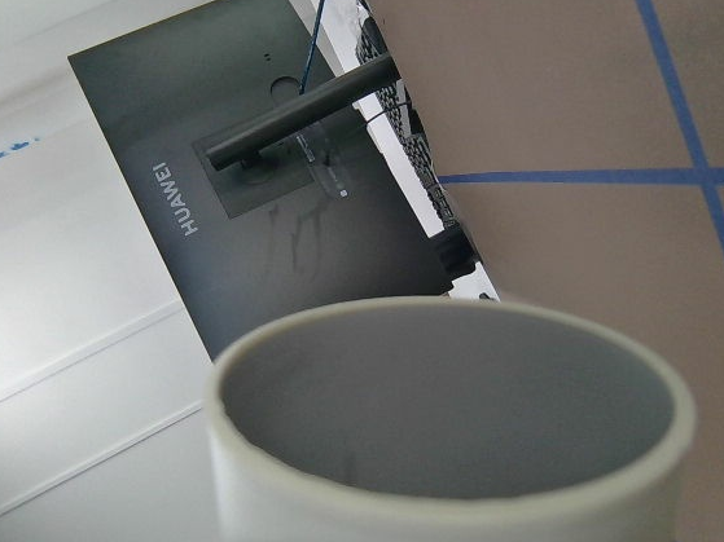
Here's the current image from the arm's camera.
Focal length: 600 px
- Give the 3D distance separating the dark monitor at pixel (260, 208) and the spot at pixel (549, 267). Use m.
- About 0.391 m
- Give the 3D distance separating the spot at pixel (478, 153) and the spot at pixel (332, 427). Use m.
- About 0.461 m
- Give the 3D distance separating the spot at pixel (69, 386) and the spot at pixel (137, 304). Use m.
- About 0.429 m
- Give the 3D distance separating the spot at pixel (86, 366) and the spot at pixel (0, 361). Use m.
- About 0.318 m
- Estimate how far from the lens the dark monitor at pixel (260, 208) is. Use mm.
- About 780 mm
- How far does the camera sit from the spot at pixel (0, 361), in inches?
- About 95.4 in
